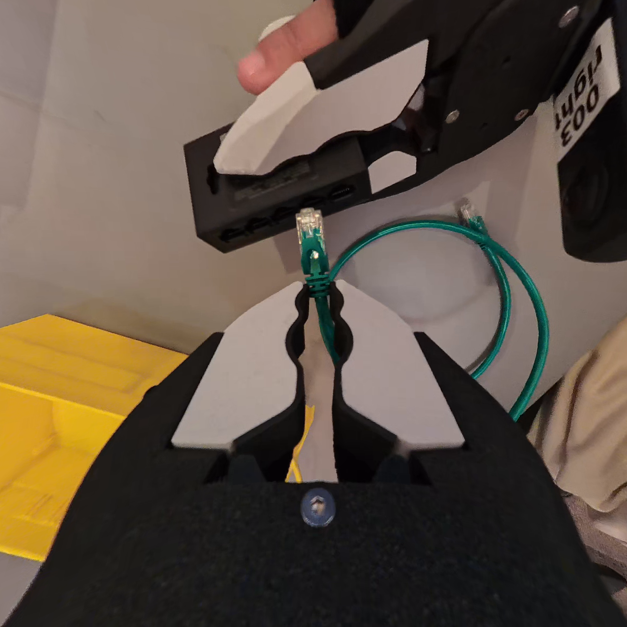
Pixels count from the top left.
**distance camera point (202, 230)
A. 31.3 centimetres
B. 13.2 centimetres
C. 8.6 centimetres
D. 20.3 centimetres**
B. 13.2 centimetres

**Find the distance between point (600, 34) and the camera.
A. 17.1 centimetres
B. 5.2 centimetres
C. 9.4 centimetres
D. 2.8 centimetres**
C. 9.4 centimetres

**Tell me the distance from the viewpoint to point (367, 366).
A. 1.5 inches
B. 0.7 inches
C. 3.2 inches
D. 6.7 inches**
C. 3.2 inches

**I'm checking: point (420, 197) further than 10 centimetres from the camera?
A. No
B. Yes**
B. Yes

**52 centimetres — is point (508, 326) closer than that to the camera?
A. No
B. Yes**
B. Yes

